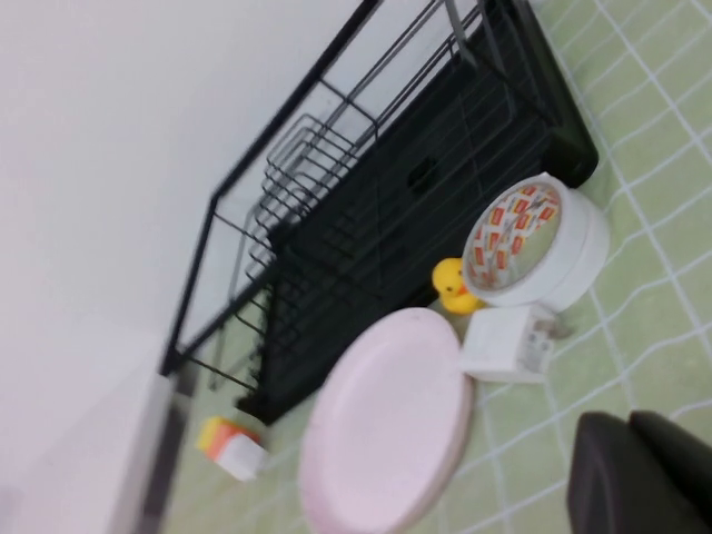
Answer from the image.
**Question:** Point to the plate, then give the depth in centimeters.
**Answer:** (384, 427), 50.2 centimeters

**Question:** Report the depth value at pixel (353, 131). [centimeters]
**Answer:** 77.5

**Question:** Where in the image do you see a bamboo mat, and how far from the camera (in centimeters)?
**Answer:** no bamboo mat in view

